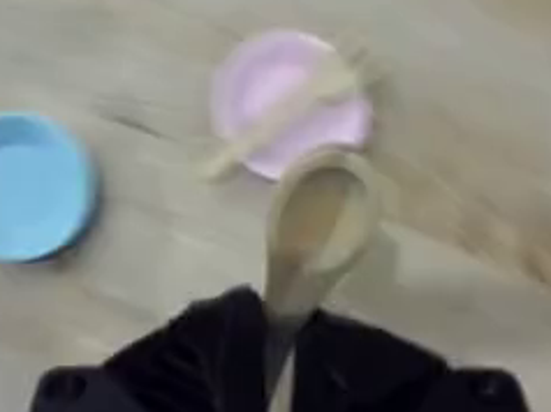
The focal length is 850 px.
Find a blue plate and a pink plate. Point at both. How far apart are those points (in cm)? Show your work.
Blue plate: pixel (17, 195), depth ≈ 44.5 cm
Pink plate: pixel (269, 65), depth ≈ 44.8 cm
Gap in the image plane ≈ 14.9 cm
Depth gap = 44.8 − 44.5 = 0.3 cm
Straight-line distance = √(gap in the image plane² + depth gap²) = √(14.9² + 0.3²) = 14.9 cm
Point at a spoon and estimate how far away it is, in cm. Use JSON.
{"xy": [325, 204], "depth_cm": 20.0}
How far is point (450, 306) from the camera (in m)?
0.45
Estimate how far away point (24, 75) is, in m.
0.45
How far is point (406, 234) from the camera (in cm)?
45.2
